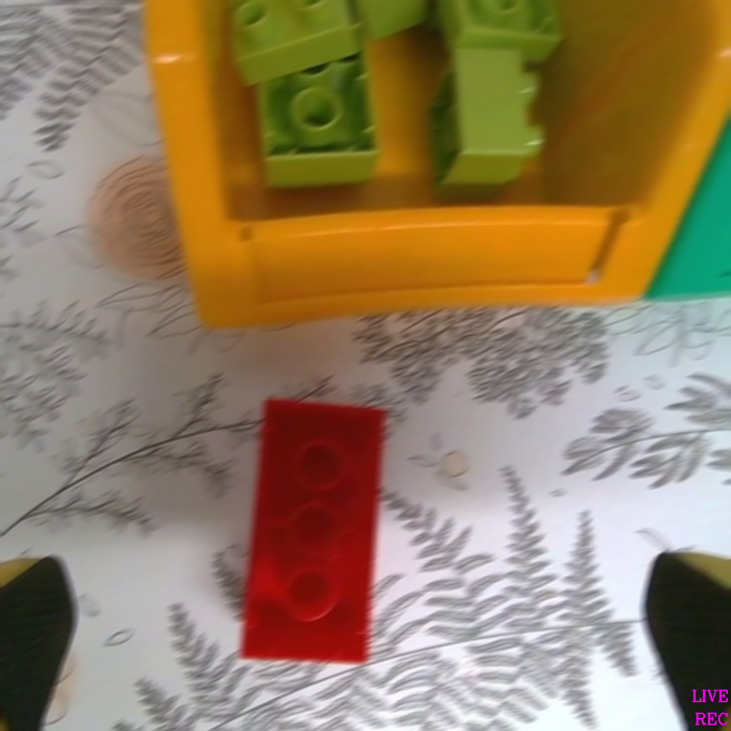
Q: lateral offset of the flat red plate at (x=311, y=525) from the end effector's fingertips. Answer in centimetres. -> 1.1 centimeters left
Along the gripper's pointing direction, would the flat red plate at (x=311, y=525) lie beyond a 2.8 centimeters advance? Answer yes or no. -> yes
